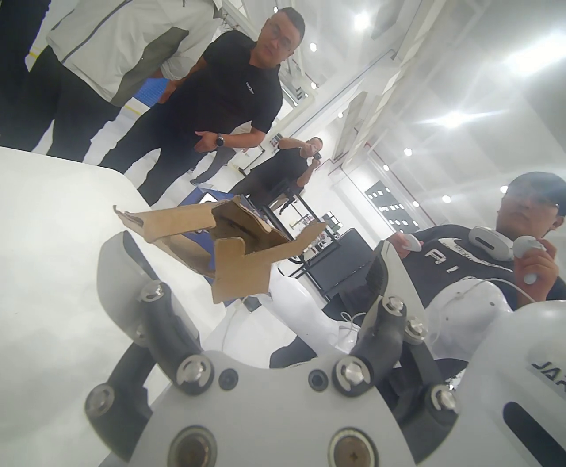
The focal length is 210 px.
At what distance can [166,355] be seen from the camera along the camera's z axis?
2.50 inches

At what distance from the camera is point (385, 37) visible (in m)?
4.282

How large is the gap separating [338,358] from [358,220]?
23.028ft

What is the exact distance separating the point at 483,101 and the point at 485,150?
3.247 ft

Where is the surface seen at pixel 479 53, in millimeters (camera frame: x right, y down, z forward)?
(3567, -3135, 3205)

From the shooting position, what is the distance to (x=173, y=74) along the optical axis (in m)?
0.910

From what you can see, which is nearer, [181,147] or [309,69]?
[181,147]

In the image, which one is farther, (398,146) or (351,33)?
(398,146)

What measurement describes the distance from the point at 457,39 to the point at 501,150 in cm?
224.3

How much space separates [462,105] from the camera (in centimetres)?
396.5

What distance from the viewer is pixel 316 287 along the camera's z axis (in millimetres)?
4820

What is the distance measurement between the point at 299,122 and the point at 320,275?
3.761 meters

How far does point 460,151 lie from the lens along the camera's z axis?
451.6cm

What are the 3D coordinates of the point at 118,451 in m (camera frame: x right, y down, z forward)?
(-0.043, 0.060, 0.052)

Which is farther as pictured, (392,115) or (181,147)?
(392,115)

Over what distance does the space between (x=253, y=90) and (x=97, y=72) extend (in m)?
0.641

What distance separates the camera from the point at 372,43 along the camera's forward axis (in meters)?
4.360

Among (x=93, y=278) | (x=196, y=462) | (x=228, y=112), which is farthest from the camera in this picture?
(x=228, y=112)

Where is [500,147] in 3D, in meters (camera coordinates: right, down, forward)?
(4.395, -1.678, 3.745)

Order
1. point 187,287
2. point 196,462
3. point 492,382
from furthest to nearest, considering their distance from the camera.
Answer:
point 187,287, point 492,382, point 196,462

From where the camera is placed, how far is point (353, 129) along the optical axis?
6502mm

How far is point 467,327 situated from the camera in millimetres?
323

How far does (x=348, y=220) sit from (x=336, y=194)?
3.058ft
